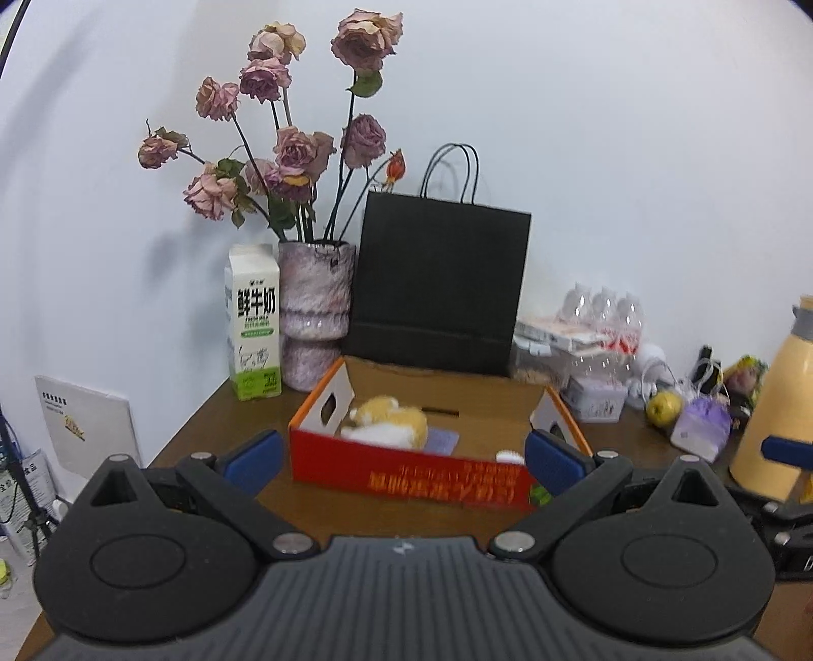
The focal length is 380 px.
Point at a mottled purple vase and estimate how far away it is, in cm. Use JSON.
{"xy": [314, 271], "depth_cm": 53.8}
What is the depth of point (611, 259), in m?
0.660
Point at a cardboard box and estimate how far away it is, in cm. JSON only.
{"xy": [489, 412], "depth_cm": 58.0}
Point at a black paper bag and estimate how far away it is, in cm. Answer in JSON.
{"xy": [438, 269], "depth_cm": 55.8}
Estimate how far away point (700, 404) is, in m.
0.500
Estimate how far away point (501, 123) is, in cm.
59.0
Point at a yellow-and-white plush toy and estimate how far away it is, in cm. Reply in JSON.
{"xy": [382, 423], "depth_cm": 43.2}
